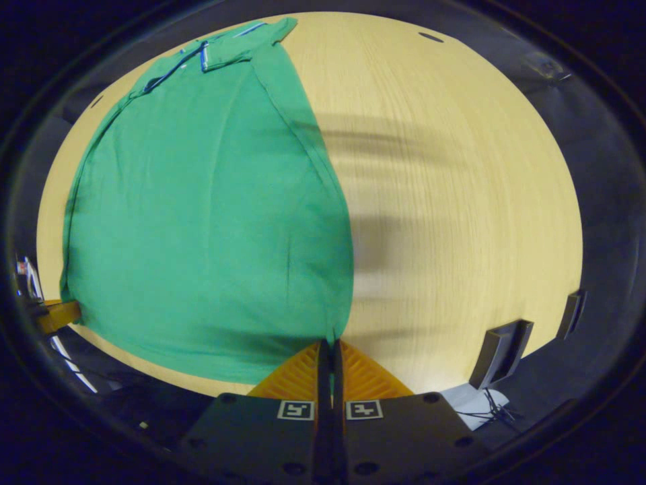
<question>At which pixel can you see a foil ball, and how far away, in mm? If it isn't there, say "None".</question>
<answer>None</answer>
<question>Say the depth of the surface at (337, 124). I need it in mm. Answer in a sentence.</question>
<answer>In this image, the depth of the surface at (337, 124) is roughly 138 mm.</answer>
